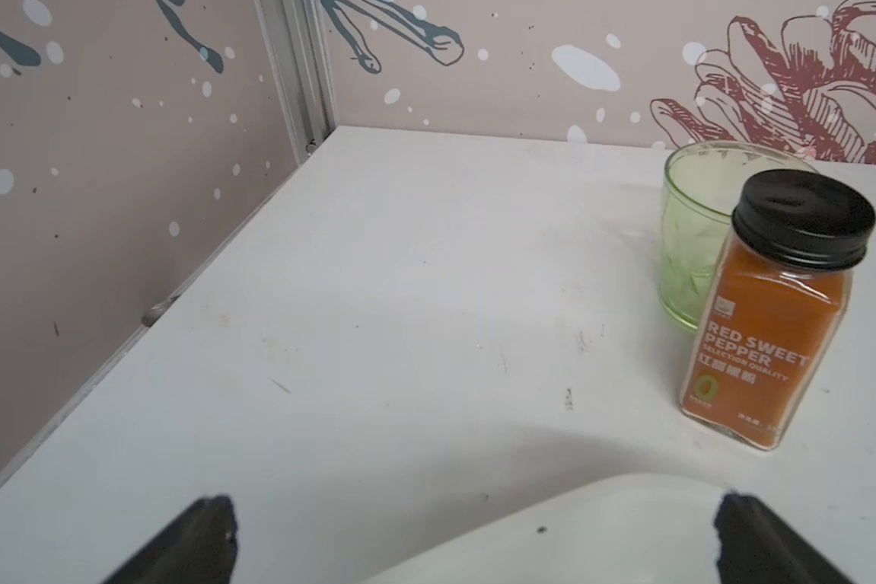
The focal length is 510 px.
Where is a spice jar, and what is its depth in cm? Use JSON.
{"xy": [803, 221], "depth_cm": 17.3}
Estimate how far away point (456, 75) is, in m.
0.49
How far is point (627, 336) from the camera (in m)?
0.28
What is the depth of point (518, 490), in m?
0.21
